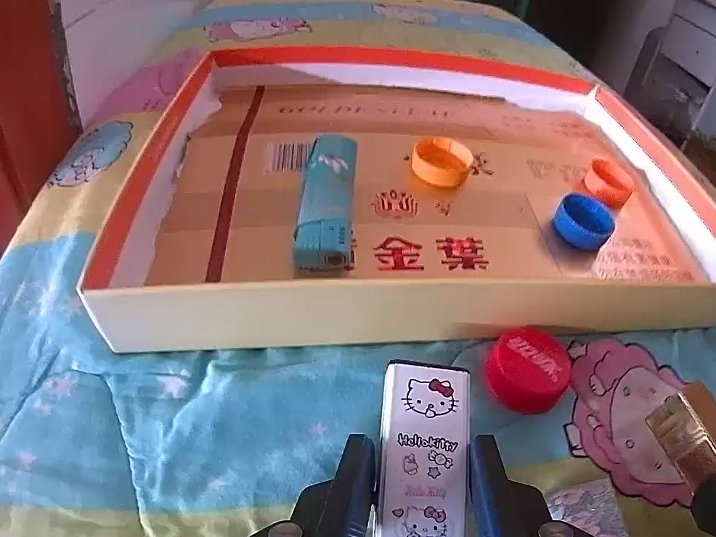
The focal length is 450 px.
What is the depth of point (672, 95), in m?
1.325
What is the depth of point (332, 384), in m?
0.143
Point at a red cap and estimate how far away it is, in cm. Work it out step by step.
Position in the image: (527, 363)
Endpoints: (492, 348), (562, 394)
Apparent size = √((562 - 492)² + (394 - 348)²) = 84 px
Actual size ≈ 2.9 cm
Depth = focal length × actual size / apparent size = 450 × 2.9 / 84 = 15.5 cm
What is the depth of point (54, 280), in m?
0.144
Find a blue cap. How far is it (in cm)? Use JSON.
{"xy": [584, 222], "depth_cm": 21.7}
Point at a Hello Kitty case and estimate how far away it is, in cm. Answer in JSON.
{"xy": [418, 527], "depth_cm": 11.0}
